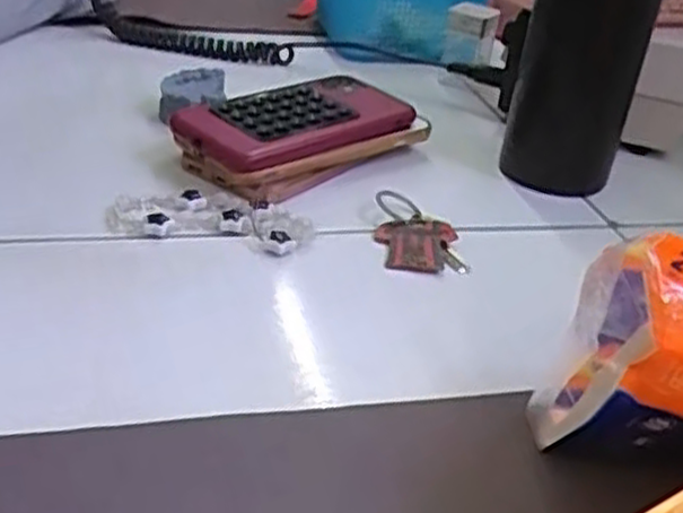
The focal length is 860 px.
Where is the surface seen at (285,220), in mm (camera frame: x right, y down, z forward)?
(-30, -19, 460)

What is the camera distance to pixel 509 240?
1.602 ft

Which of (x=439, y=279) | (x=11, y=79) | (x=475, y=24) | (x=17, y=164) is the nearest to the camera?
(x=439, y=279)

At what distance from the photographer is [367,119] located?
0.539 meters

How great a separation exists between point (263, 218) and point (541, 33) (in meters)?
0.209

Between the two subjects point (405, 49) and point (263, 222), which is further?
point (405, 49)

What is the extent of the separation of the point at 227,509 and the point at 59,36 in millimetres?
556

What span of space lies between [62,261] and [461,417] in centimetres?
21.9

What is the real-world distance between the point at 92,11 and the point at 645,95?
19.63 inches

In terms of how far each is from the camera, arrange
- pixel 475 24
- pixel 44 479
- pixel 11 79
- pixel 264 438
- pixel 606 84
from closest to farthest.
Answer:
pixel 44 479 < pixel 264 438 < pixel 606 84 < pixel 475 24 < pixel 11 79

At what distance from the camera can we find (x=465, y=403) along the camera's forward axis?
0.351 meters

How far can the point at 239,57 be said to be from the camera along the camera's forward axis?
0.702 metres

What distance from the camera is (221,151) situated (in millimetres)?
487

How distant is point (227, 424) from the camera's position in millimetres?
329

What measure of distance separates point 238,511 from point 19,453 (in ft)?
0.269

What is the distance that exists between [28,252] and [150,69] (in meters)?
0.344

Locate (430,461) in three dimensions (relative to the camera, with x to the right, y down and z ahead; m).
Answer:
(0.033, 0.077, 0.322)

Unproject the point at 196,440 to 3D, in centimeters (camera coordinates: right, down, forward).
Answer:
(-5.4, 6.8, 31.7)

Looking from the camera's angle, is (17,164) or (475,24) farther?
(17,164)

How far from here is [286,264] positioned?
44.3 cm

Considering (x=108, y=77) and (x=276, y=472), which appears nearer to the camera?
(x=276, y=472)

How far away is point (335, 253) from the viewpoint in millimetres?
457

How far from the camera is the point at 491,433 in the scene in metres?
0.335
